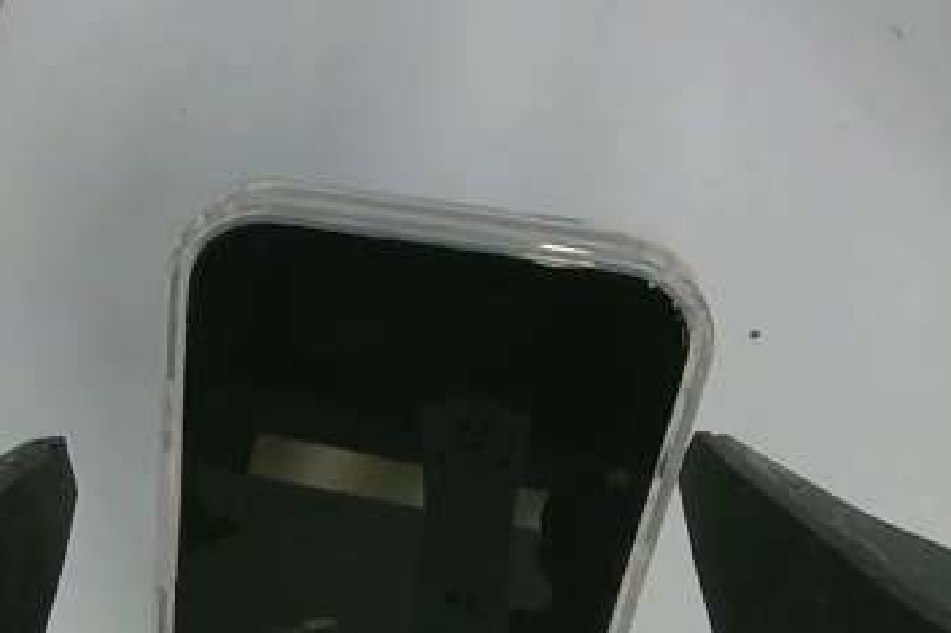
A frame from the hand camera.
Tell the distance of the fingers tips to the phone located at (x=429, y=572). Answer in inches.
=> It measures 1.3 in.
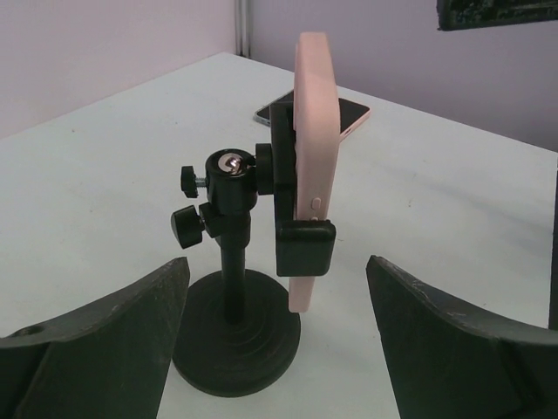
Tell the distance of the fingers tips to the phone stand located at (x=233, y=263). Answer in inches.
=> It measures 3.3 in.
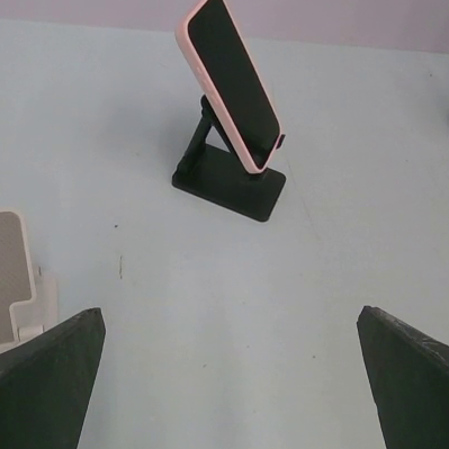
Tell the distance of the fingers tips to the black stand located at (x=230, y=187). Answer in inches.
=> It measures 13.5 in.
